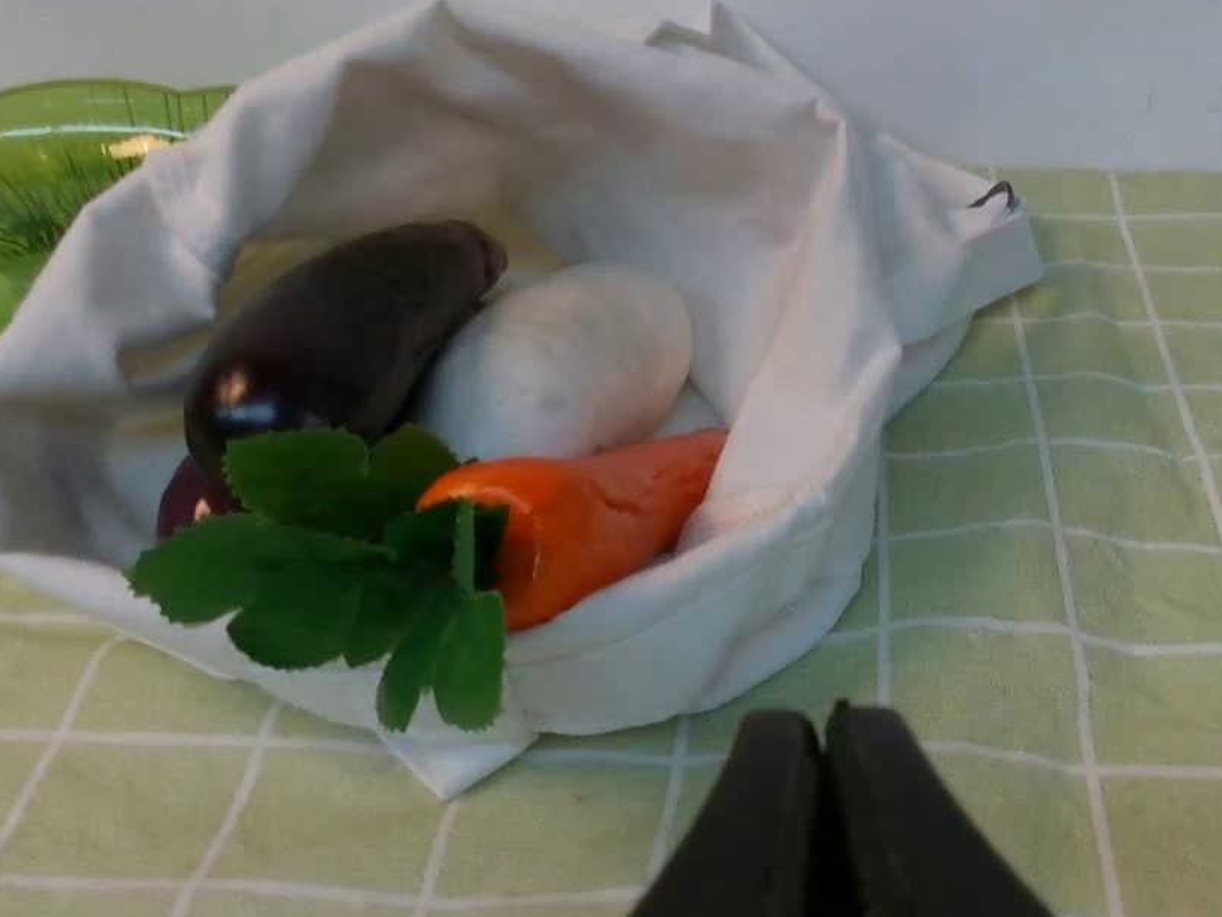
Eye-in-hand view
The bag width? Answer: 20.6 cm
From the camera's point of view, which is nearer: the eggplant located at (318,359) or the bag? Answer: the eggplant
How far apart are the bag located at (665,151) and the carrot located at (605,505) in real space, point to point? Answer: 11.7 cm
